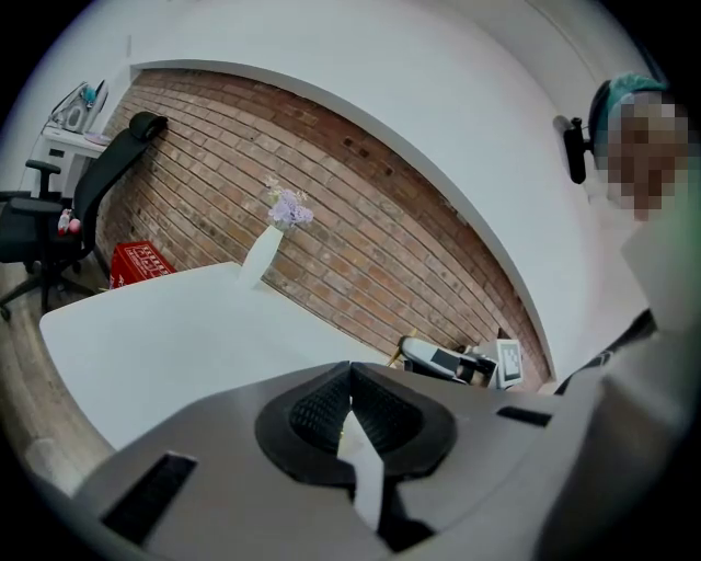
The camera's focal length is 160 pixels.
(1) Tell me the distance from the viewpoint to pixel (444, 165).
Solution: 442 millimetres
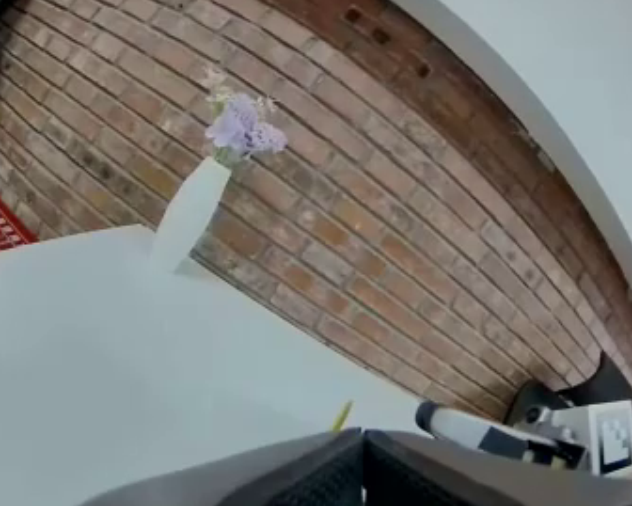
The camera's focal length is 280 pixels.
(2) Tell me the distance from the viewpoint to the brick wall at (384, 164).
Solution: 591 millimetres
